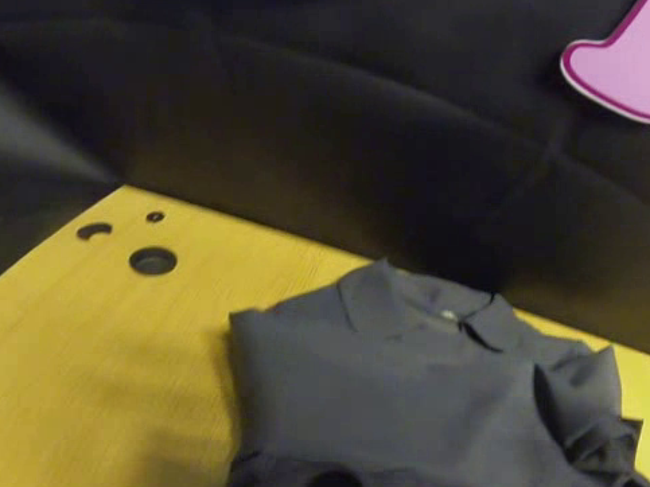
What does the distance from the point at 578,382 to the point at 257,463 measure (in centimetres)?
32.4

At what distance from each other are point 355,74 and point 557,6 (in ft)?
0.590

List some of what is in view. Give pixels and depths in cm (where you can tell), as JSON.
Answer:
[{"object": "wooden table", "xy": [34, 421], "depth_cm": 25.1}, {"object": "grey collared shirt", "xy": [412, 393]}]

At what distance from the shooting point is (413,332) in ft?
1.381

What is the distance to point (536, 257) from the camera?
1.421ft

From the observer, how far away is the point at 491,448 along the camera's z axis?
0.939 feet

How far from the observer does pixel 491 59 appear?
0.303 meters

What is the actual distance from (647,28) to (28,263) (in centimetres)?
65.7

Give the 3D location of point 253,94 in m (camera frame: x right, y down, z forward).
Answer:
(-0.069, -0.159, 0.380)

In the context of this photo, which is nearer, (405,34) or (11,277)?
(405,34)

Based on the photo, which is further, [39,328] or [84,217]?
[84,217]

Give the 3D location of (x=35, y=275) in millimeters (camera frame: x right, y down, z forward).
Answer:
(-326, 24, 405)

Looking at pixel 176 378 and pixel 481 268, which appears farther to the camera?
pixel 481 268

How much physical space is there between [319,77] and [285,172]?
0.417 feet

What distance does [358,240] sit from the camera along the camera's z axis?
489mm

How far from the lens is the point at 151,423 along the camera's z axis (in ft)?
0.926

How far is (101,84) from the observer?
1.304 feet

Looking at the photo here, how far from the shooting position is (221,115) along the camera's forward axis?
405 mm
